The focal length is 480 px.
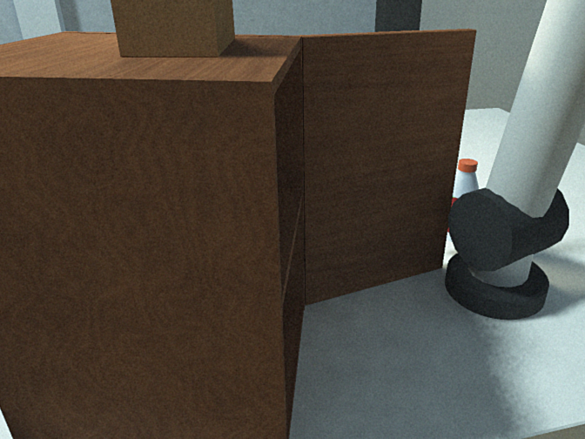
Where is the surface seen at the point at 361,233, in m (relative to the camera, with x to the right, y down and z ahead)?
(0.092, 0.018, 0.631)

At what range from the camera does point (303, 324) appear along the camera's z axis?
61.8 centimetres

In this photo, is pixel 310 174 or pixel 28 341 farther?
pixel 310 174

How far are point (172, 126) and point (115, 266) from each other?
0.118m

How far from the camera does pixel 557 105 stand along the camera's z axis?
487mm

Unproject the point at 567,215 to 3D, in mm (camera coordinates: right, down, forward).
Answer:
(353, -5, 593)

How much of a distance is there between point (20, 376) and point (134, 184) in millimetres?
216

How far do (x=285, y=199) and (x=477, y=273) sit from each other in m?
0.291

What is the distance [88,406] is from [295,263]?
10.96 inches

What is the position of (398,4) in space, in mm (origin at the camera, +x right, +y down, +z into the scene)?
(368, -746, 1646)

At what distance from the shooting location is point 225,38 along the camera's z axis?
409 mm

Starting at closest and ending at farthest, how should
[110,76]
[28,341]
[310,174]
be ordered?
[110,76] < [28,341] < [310,174]

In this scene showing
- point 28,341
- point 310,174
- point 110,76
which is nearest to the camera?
point 110,76

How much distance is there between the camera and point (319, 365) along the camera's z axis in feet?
1.811

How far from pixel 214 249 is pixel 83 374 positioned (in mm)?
172

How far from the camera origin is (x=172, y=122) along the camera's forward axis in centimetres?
30.2

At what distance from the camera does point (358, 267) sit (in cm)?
65.5

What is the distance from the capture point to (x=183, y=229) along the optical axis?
33.6 cm

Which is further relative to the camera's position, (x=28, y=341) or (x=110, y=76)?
(x=28, y=341)

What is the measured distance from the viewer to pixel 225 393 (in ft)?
1.329

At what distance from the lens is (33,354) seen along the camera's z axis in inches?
15.85

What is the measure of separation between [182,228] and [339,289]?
0.364m
